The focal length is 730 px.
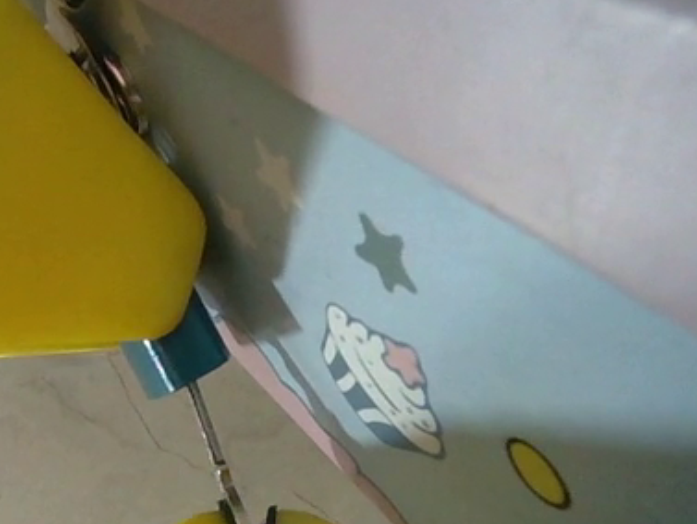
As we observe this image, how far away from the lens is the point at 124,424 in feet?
0.566

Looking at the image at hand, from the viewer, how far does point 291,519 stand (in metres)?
0.087

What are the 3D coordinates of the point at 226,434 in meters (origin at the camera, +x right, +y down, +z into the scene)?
(-0.028, 0.040, 0.164)

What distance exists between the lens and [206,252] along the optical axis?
0.094 meters

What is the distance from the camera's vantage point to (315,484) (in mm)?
154

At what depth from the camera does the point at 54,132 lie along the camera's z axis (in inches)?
2.55

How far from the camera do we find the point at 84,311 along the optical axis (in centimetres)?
7.0

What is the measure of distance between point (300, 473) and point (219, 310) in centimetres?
6.7

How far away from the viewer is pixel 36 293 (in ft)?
0.214

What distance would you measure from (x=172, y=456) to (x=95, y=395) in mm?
29

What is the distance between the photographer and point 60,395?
18.2 centimetres

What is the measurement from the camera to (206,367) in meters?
0.093

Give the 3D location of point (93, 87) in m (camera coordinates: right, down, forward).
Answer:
(-0.025, -0.017, 0.069)

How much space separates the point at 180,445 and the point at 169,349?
86 mm

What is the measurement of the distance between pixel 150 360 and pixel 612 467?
0.177 feet

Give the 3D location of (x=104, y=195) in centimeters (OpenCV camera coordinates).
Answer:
(-2.5, -0.7, 7.1)
